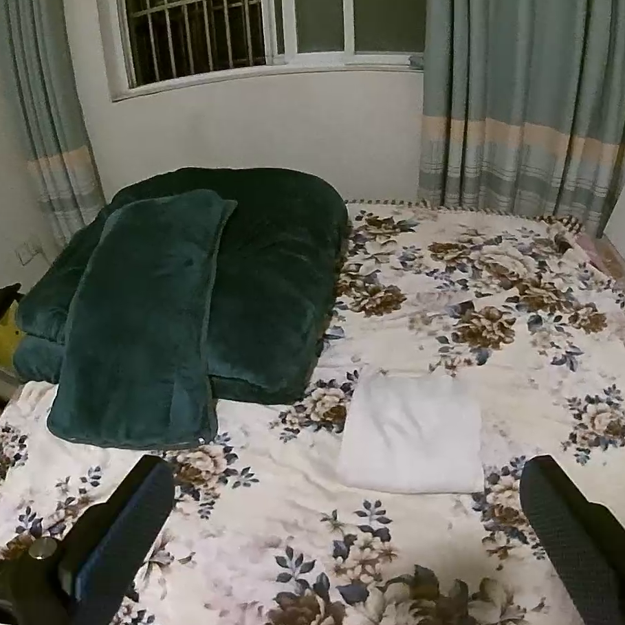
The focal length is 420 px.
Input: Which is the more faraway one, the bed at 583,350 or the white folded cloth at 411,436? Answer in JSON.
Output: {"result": "bed"}
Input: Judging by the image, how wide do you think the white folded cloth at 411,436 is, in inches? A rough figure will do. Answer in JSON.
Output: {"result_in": 10}
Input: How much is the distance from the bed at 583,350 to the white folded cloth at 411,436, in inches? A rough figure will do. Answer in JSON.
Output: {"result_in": 20}
